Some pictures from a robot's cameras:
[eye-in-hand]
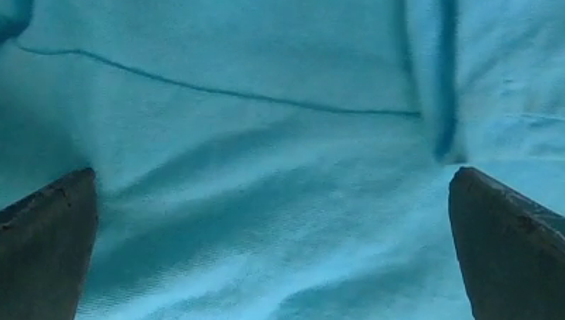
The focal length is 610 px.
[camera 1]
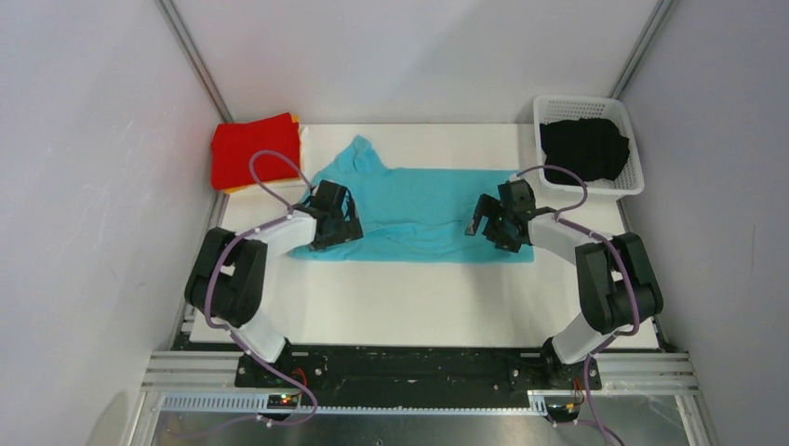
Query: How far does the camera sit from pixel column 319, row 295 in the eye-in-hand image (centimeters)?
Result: 17.4 centimetres
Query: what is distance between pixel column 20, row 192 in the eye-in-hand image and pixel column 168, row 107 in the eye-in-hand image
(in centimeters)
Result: 4.1 centimetres
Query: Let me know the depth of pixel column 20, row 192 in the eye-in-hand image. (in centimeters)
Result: 14.6 centimetres
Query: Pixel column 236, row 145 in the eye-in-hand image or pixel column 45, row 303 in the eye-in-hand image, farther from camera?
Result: pixel column 236, row 145 in the eye-in-hand image
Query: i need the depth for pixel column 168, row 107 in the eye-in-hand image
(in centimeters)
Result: 14.5 centimetres
